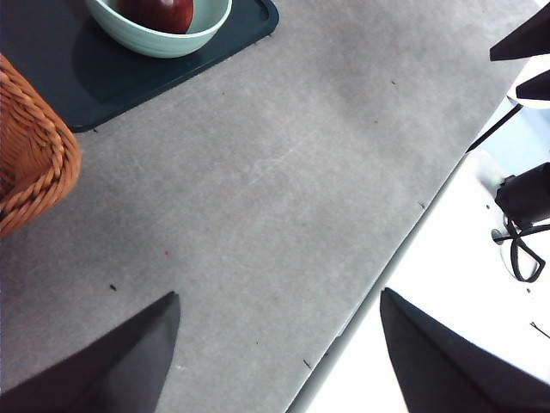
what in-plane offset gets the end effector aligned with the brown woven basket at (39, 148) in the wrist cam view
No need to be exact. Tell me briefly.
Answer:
15 cm to the left and 2 cm up.
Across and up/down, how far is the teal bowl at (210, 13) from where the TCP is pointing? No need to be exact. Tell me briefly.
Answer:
About 6 cm to the left and 11 cm up.
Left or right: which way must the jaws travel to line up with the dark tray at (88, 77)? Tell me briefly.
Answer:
Left, as far as I can tell.
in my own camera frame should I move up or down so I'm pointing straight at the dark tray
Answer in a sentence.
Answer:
Nudge it up.
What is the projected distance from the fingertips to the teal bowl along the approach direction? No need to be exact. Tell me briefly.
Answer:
28 cm ahead.
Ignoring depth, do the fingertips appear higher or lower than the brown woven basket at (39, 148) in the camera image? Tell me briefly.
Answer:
The fingertips are lower in the camera image.
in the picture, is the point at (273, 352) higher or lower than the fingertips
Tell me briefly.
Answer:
The point at (273, 352) is lower in the picture.
